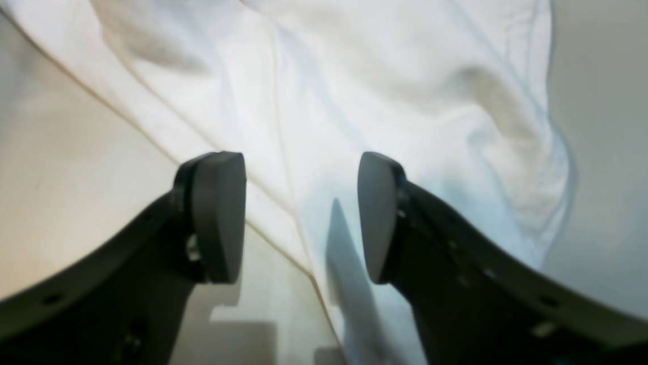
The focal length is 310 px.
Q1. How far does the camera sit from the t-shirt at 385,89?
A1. I'd estimate 19.1 cm.

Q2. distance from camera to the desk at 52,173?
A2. Roughly 17.1 cm.

